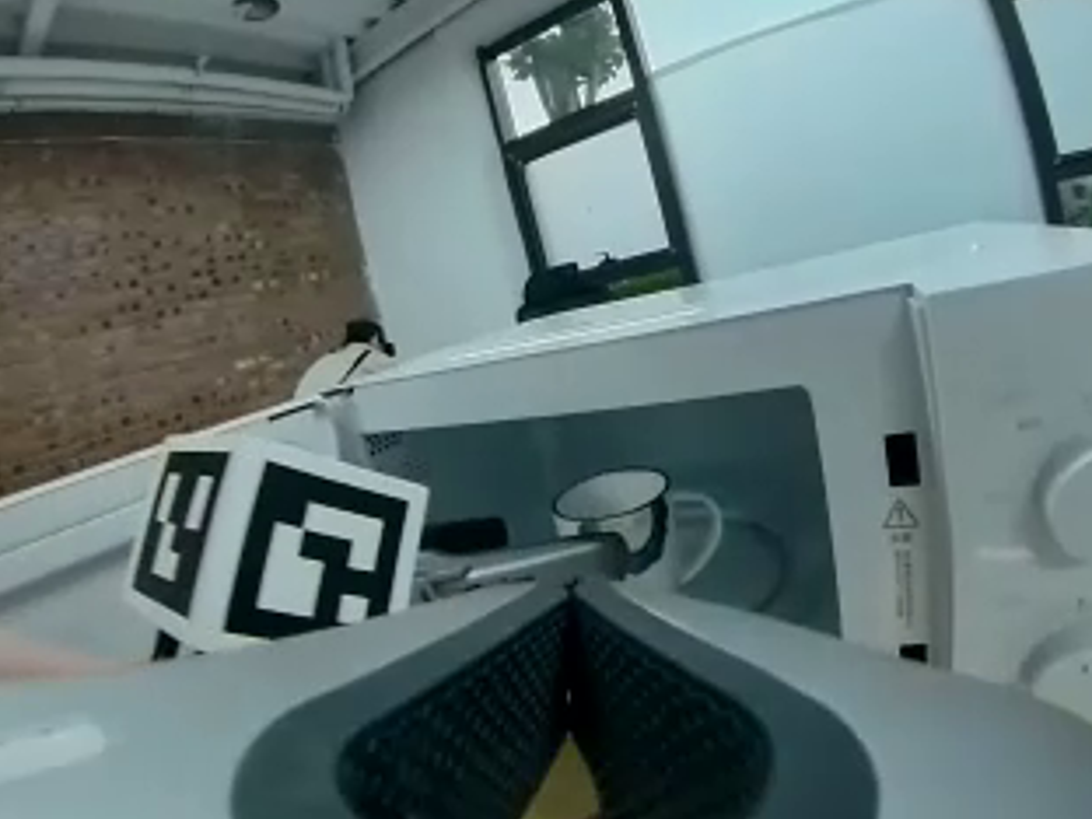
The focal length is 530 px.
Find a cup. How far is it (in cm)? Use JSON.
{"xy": [673, 530], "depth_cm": 31.9}
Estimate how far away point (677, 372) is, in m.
0.22
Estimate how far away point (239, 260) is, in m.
2.63
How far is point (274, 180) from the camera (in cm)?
285.4
